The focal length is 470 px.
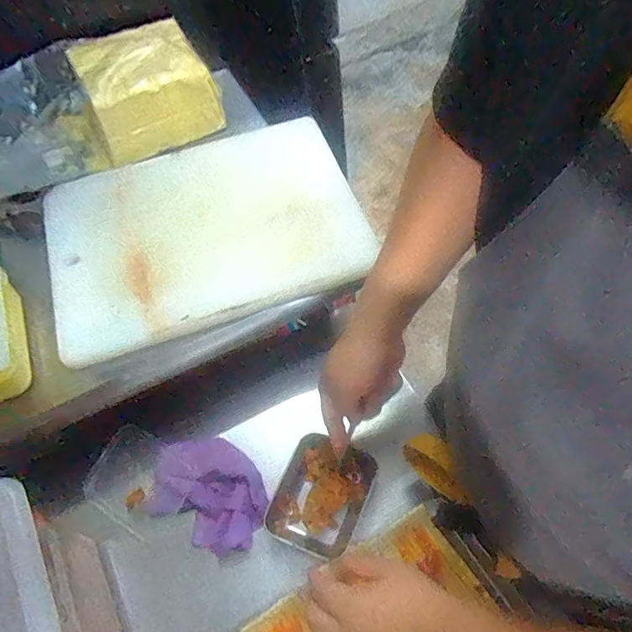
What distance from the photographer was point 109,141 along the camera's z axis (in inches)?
27.43

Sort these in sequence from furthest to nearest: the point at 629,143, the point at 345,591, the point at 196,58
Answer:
the point at 196,58 > the point at 345,591 > the point at 629,143

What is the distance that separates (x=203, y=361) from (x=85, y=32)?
0.492 m

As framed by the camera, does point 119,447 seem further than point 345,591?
Yes

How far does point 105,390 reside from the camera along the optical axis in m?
0.554

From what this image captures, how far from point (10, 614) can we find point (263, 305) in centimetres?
38.5

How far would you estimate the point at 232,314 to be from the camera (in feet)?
1.889

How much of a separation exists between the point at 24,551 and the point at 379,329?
384 millimetres

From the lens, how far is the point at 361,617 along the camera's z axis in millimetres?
372

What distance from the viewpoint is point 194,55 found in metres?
0.719

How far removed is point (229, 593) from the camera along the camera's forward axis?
532mm

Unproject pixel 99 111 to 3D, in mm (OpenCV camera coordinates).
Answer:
(-277, -258, 669)

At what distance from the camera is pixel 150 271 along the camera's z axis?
624 millimetres

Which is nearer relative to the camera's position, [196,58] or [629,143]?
[629,143]

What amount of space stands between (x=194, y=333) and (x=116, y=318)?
0.089 m

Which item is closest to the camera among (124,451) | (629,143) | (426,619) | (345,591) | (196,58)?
(629,143)

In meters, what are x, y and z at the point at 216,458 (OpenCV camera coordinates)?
(-0.125, 0.181, 0.582)

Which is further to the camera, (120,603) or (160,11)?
(160,11)

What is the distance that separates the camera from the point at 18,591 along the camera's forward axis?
391 millimetres

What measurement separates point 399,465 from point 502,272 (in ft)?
1.242

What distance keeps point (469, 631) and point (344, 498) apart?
7.84 inches

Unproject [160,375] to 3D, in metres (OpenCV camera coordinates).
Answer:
(-0.183, 0.074, 0.568)

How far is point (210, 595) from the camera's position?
532mm
